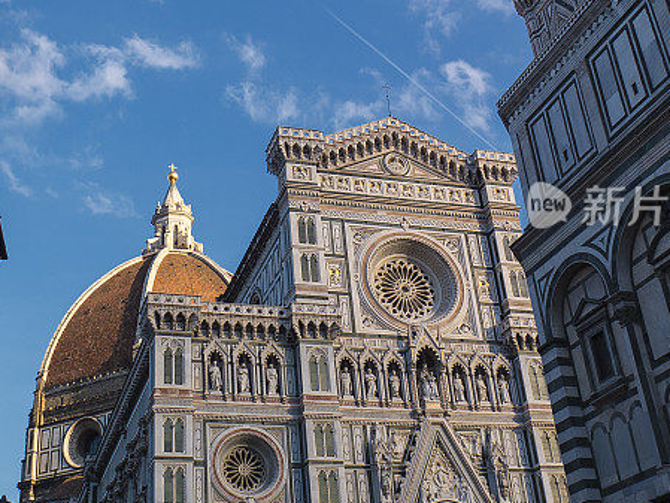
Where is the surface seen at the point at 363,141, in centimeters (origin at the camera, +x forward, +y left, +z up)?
(5276, -157, 621)

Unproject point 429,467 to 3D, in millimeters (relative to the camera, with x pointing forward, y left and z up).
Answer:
(44886, -4326, -10062)

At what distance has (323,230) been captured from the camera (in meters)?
49.3

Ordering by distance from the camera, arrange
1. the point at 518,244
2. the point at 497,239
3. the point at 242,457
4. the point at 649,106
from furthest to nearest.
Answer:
the point at 497,239
the point at 242,457
the point at 518,244
the point at 649,106

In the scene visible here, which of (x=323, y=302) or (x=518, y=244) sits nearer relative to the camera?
(x=518, y=244)

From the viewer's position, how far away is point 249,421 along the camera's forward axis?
43.6 meters

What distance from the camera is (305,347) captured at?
150 ft

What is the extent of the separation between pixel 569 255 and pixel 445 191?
33483mm

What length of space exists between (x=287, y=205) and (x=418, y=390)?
11533mm

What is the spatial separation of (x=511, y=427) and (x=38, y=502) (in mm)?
47542

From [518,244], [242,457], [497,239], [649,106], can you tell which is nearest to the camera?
[649,106]

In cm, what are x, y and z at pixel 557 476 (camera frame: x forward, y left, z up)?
(4622, -1049, -1066)

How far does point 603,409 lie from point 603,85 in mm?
6566

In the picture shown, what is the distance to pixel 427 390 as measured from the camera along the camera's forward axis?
47.0 metres

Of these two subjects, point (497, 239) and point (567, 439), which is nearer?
point (567, 439)

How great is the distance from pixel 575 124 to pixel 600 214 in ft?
8.09

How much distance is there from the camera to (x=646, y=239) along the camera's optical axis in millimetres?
18168

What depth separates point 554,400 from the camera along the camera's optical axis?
20.1 metres

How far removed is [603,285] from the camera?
19.2 meters

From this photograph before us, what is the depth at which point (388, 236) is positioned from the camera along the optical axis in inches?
1993

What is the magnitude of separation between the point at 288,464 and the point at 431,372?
9039mm

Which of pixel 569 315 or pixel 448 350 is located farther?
pixel 448 350

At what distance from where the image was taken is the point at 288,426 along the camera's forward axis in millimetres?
44209
